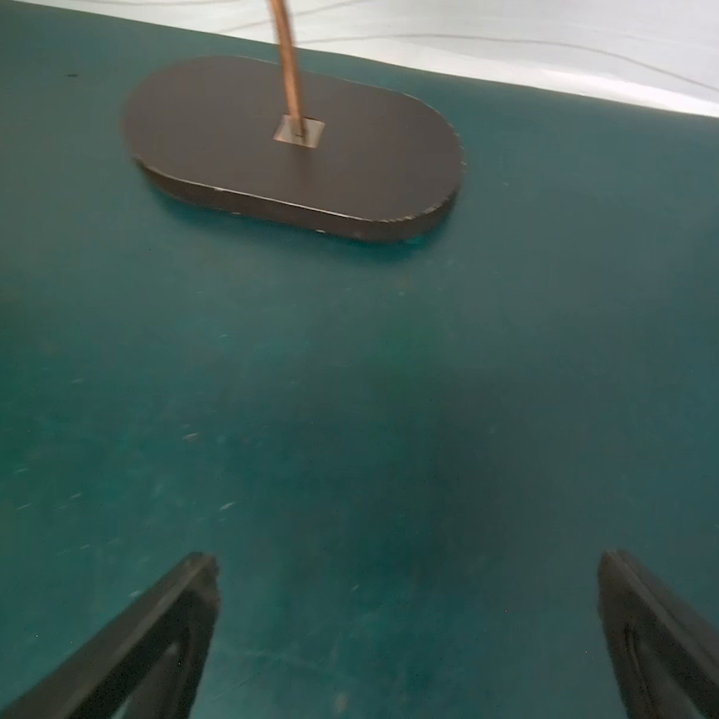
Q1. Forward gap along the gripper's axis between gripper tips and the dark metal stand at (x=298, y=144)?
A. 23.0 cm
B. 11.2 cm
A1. A

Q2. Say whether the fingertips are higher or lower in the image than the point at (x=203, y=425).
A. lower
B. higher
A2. A

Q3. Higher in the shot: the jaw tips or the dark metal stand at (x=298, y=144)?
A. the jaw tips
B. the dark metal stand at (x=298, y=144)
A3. B

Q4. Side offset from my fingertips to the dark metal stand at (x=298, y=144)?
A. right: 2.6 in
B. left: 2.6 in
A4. B

